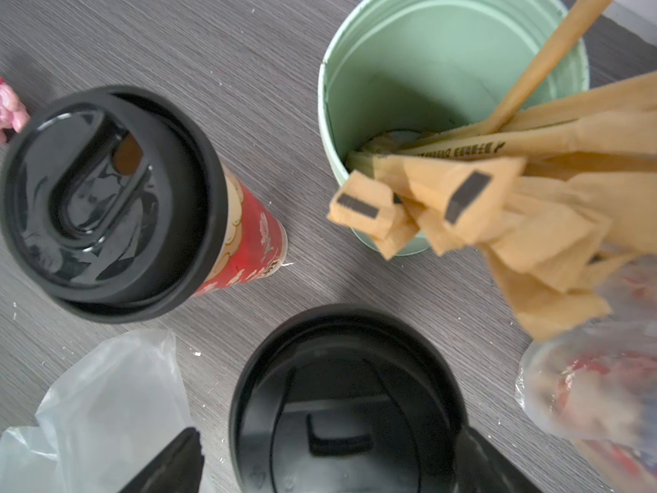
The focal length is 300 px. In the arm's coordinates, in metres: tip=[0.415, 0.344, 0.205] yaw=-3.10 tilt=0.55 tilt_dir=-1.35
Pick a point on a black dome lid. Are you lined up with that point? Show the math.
Black dome lid: at (345, 418)
Where the gripper would land: (336, 438)
Gap right in the image ≈ 0.003 m
Gap up in the image ≈ 0.006 m
Image right, in the arm's axes = (cos(yaw), sin(yaw)) = (cos(-3.10), sin(-3.10)) = (-0.999, -0.042)
Image up, in the arm's axes = (-sin(yaw), cos(yaw)) = (0.042, -0.999)
Move = gap right × image right + gap up × image up = 0.003 × (-0.999, -0.042) + 0.006 × (0.042, -0.999) = (-0.003, -0.006) m
Goal = tip + move = (0.415, 0.344) + (-0.003, -0.006) = (0.412, 0.338) m
Length of the move = √((-0.003)² + (-0.006)²) = 0.007 m
Lined up (within 0.02 m)? 0.007 < 0.02, so yes
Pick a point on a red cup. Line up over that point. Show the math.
Red cup: at (245, 241)
Where the gripper would land: (336, 438)
Gap right in the image ≈ -0.052 m
Gap up in the image ≈ 0.068 m
Image right, in the arm's axes = (cos(yaw), sin(yaw)) = (cos(-3.10), sin(-3.10)) = (-0.999, -0.042)
Image up, in the arm's axes = (-sin(yaw), cos(yaw)) = (0.042, -0.999)
Move = gap right × image right + gap up × image up = -0.052 × (-0.999, -0.042) + 0.068 × (0.042, -0.999) = (0.055, -0.066) m
Goal = tip + move = (0.415, 0.344) + (0.055, -0.066) = (0.470, 0.278) m
Length of the move = √(0.055² + (-0.066)²) = 0.086 m
Lined up before moving (within 0.02 m)? 0.086 ≥ 0.02, so no
